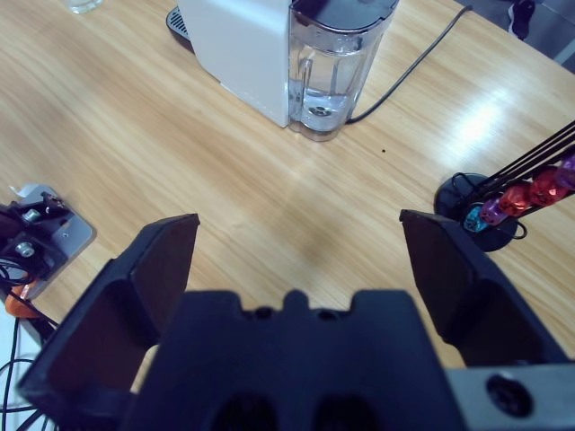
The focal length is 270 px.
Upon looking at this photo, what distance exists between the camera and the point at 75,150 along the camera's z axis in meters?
0.365

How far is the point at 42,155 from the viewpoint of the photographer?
1.184 feet

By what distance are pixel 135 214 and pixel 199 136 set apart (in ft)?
0.453

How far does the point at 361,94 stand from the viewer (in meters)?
0.408

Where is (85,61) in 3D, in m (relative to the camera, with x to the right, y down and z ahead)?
(-0.327, -0.262, 0.407)

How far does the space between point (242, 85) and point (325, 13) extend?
173 millimetres

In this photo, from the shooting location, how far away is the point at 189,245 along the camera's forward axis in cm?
10.9

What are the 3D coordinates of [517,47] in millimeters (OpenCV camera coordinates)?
(388, -316, 448)

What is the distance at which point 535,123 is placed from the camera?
0.405 meters

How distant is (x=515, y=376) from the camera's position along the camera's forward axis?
4.6 cm

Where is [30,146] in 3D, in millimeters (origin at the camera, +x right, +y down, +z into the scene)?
(-370, -115, 363)

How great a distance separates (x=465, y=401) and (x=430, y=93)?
476 mm

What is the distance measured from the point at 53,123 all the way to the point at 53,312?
26.8 centimetres

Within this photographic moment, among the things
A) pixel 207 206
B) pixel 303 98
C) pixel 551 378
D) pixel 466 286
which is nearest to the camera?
pixel 551 378

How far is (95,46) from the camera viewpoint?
1.365 ft

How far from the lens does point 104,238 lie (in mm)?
333

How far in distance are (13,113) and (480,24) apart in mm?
775

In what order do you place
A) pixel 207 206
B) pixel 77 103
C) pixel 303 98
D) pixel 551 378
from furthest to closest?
pixel 77 103 → pixel 207 206 → pixel 303 98 → pixel 551 378

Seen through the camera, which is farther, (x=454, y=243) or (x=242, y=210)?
(x=242, y=210)

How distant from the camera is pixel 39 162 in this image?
1.173ft

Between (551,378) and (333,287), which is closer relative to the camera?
(551,378)

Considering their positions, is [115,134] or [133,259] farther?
[115,134]

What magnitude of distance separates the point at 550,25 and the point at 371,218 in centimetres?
223.4
